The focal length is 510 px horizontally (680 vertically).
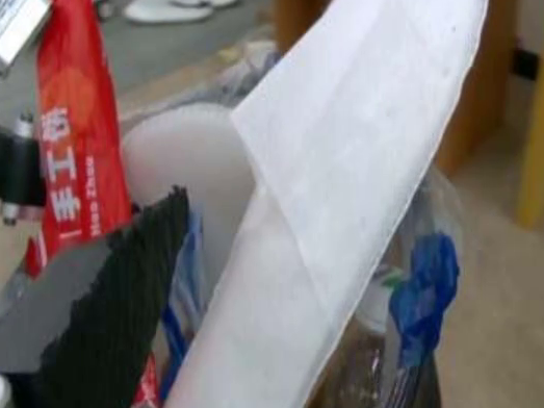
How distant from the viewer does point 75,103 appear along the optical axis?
270mm

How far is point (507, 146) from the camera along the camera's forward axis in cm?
100.9

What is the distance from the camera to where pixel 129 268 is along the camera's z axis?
102mm

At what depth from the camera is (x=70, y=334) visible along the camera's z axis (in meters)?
0.083

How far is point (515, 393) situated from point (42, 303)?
63.7 centimetres

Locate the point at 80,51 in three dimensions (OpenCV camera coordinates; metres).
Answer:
(-0.097, -0.059, 0.281)

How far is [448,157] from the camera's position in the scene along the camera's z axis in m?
0.921

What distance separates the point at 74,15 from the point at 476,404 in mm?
541

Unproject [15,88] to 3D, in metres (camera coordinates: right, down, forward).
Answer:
(-0.672, -0.230, 1.480)

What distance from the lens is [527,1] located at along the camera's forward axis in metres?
1.128

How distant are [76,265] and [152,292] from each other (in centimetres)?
1.9

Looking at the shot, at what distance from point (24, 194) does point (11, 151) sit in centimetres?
1.7

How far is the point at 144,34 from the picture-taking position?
172.7 cm

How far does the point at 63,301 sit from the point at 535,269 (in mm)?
803

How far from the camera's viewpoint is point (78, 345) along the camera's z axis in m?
0.086

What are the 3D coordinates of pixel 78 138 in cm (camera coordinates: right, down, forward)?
(-9.2, -2.4, 26.4)

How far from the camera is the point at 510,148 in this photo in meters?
1.001

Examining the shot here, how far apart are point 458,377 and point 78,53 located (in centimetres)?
54.0
